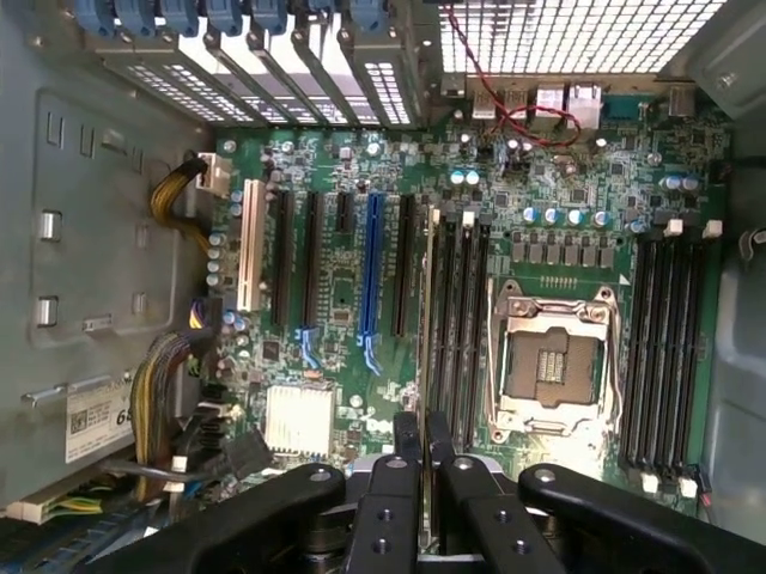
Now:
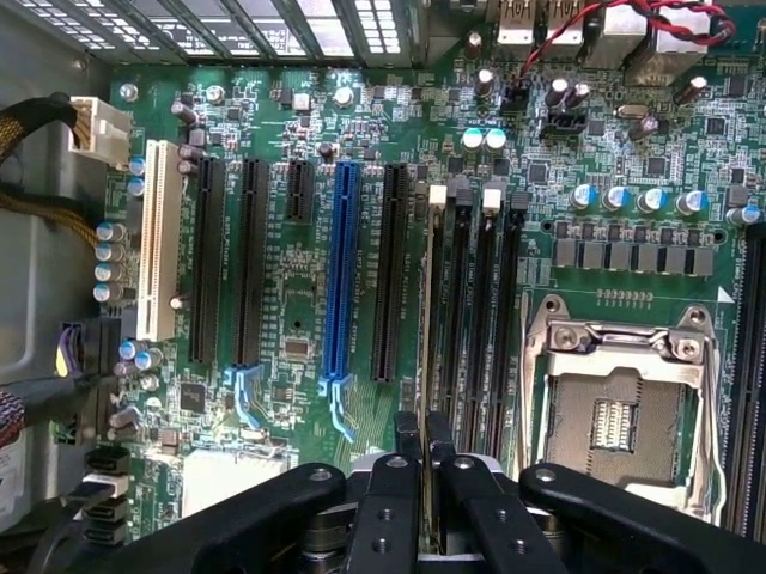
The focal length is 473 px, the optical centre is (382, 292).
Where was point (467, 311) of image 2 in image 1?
[454, 291]
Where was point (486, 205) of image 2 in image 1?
[465, 222]
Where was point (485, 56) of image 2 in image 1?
[466, 123]
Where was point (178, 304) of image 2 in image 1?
[264, 286]
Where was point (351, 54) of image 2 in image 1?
[377, 121]
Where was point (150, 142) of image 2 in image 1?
[247, 181]
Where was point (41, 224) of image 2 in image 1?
[179, 234]
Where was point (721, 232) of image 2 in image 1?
[621, 238]
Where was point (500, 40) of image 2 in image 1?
[474, 115]
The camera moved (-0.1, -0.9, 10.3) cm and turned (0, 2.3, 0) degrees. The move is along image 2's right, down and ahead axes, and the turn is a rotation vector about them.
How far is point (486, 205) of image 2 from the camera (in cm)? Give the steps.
Match in image 1: (465, 222)
Lens distortion: small
Corrected for the turn = (465, 222) rotated by (0, -2.3, 0) degrees = (446, 222)
Parallax in x = 446 - 486 = -40 px
Pixels from centre = 446 - 382 = 64 px
Depth = (focal length · move right - pixels from centre · move ahead) / parallax = (473 · (-0.1) - 64 · 10.3) / (-40) = (-47.3 - 659.2) / (-40) = -706.5 / (-40) = 17.7 cm
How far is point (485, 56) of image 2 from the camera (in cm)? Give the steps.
Match in image 1: (466, 123)
Lens distortion: small
Corrected for the turn = (466, 123) rotated by (0, -2.3, 0) degrees = (447, 124)
Parallax in y = 124 - 56 = 68 px
Pixels from centre = 124 - 292 = -168 px
Depth = (focal length · move down - pixels from centre · move ahead) / parallax = (473 · (-0.9) - (-168) · 10.3) / 68 = (-425.7 - (-1730.4)) / 68 = 1304.7 / 68 = 19.2 cm
